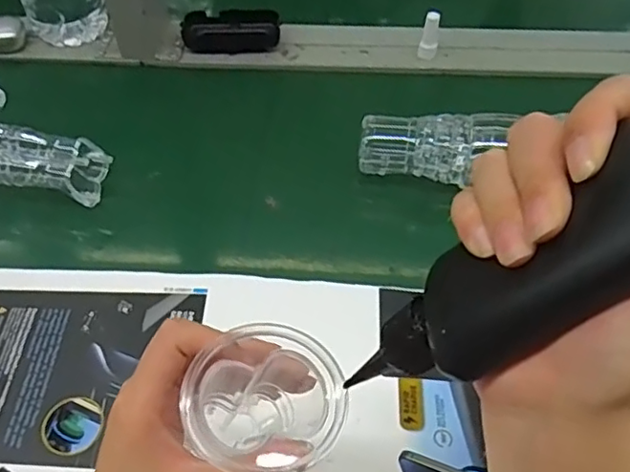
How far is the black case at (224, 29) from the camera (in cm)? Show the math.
Endpoints: (180, 31), (280, 31)
Physical span ≈ 11.5 cm
Span in the image = 280 - 180 = 100 px
Focal length ≈ 600 px
Distance = focal length * physical span / span in the image = 600 * 11.5 / 100 = 69.0 cm
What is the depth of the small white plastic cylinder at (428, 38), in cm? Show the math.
Endpoints: (437, 11), (424, 60)
Physical span ≈ 5.6 cm
Span in the image = sqrt((437 - 424)^2 + (60 - 11)^2) = 51 px
Distance = focal length * physical span / span in the image = 600 * 5.6 / 51 = 65.9 cm
